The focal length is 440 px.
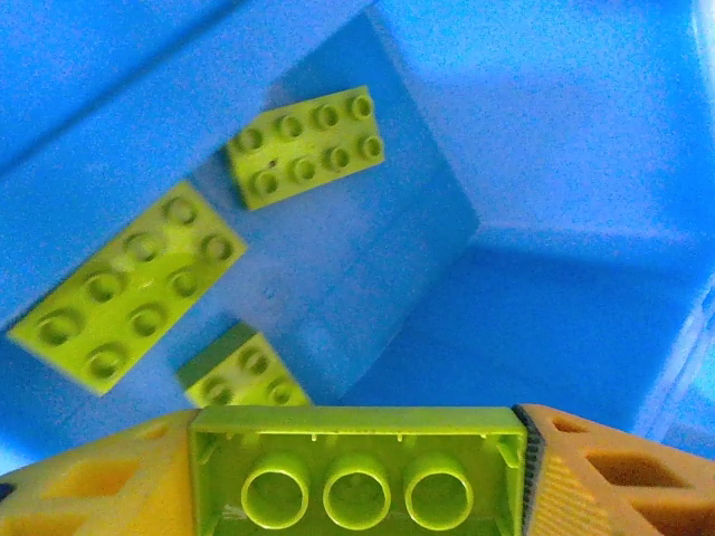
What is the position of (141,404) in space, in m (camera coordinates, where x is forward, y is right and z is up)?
(0.155, -0.075, -0.048)

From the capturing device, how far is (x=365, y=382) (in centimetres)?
20.5

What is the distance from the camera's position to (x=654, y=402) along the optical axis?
0.441 ft

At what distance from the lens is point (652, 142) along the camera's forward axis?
152mm

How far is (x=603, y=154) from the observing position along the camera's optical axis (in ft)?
0.546

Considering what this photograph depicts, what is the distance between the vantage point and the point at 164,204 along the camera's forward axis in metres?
0.134

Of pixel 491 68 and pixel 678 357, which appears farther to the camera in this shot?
pixel 491 68

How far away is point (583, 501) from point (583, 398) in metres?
0.086

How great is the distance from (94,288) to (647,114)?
0.606 feet

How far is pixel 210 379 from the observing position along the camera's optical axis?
152 mm

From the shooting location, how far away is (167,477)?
0.237ft

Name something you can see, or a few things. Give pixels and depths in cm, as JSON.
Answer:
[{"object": "lime green lego", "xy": [355, 462], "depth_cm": 7.8}, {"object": "blue tray", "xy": [560, 168], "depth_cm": 18.2}]

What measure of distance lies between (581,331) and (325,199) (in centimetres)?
11.1

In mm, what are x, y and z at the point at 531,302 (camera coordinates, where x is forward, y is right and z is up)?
(186, 76, -14)

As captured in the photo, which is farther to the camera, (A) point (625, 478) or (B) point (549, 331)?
(B) point (549, 331)

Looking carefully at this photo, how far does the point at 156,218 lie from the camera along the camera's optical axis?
134 millimetres

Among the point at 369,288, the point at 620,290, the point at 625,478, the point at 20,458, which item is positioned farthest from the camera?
the point at 369,288

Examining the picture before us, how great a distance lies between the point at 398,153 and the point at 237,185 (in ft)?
0.251
